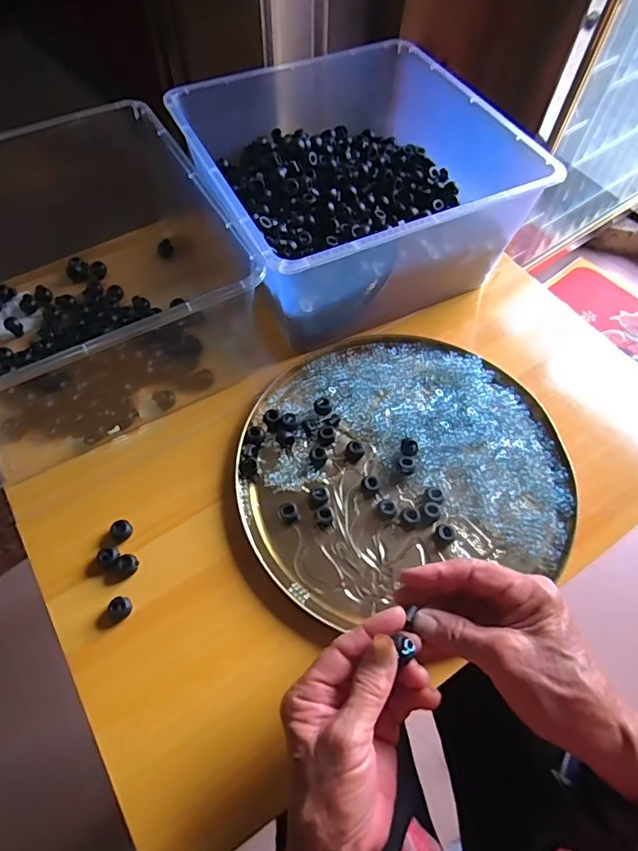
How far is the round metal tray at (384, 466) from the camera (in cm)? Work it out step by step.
Edge pixels: (234, 484), (576, 484)
True span ≈ 31.7 cm
Apparent span = 576 - 234 = 342 px
Focal length ≈ 500 px
Distance from the camera = focal length * true span / apparent span = 500 * 31.7 / 342 = 46.3 cm
